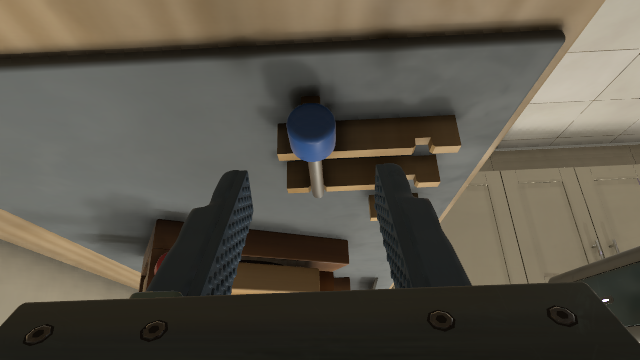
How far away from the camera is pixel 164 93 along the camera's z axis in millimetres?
196

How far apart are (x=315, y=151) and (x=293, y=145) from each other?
0.012 meters

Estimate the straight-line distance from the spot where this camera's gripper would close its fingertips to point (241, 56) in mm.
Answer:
68

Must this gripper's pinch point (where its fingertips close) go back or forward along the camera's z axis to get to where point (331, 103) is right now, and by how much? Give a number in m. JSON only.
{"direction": "forward", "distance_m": 0.044}

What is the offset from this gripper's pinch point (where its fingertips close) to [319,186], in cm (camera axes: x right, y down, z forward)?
(0.3, 0.1, 8.7)

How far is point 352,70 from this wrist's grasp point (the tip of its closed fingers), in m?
0.061

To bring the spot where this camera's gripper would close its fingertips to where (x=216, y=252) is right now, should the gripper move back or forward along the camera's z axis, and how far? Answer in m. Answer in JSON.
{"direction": "back", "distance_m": 0.052}

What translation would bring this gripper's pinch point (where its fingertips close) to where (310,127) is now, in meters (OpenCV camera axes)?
(-0.002, -0.028, 0.024)

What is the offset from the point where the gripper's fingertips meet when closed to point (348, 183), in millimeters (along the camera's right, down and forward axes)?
(22, -1, 93)

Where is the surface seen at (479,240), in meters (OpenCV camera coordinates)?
(0.704, 0.267, 1.741)

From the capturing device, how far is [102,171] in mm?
270

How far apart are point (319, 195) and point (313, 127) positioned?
8.4 cm

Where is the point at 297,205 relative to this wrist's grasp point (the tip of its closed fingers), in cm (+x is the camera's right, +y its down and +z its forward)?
(-1.6, 1.9, 17.6)

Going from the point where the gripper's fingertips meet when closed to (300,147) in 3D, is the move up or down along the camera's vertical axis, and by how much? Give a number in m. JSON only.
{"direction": "up", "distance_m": 0.019}

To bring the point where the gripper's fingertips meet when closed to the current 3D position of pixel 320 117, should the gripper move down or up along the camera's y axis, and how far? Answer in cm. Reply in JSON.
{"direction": "up", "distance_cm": 3.4}

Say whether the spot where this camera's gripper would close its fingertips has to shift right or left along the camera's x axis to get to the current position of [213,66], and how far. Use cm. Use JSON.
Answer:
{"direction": "left", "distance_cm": 4.5}

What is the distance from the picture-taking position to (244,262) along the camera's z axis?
0.392 meters

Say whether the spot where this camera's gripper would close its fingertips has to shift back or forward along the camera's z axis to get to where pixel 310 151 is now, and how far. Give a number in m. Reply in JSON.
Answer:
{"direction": "forward", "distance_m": 0.029}

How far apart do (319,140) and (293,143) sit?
0.015 metres

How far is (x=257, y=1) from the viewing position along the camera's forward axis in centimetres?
15.7
